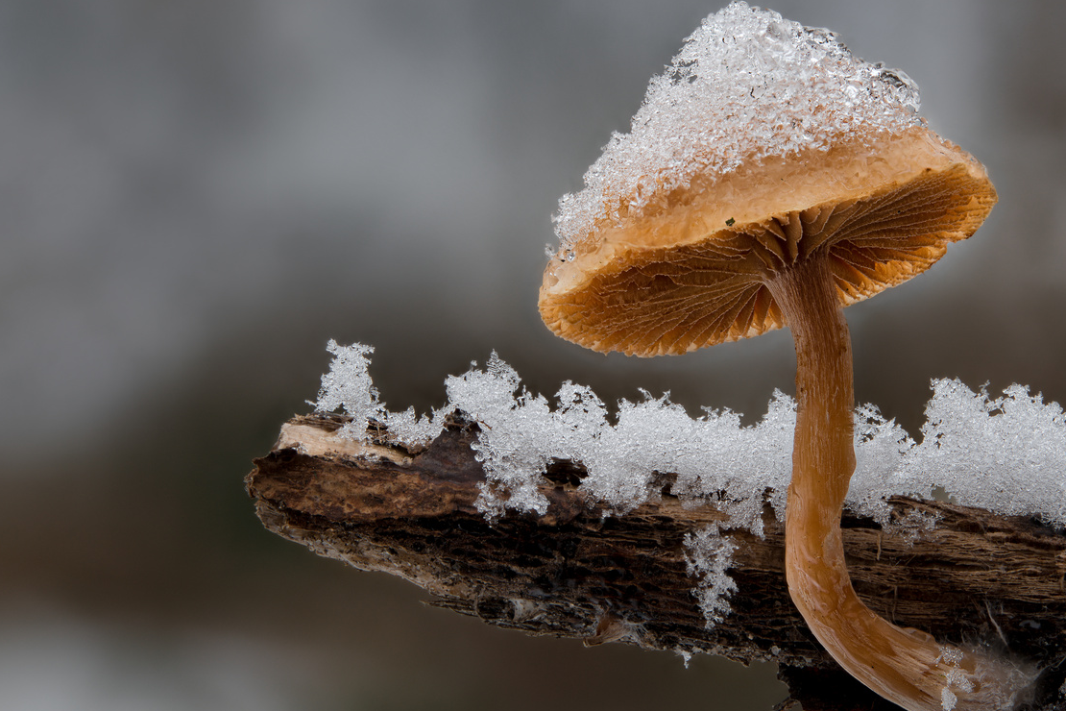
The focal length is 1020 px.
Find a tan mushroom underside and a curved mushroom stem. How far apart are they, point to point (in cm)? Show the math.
Tan mushroom underside: at (764, 235), depth: about 4.2 cm
Curved mushroom stem: at (821, 551), depth: about 4.4 cm
Difference in the image plane: about 1.4 cm
Depth difference = 4.4 - 4.2 = 0.2 cm
Distance = sqrt(difference in the image plane^2 + depth difference^2) = sqrt(1.4^2 + 0.2^2) = 1.4 cm
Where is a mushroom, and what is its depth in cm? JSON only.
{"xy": [764, 254], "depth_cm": 4.4}
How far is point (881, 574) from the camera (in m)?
0.05
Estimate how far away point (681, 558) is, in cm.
4.8
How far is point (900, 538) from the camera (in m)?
0.05
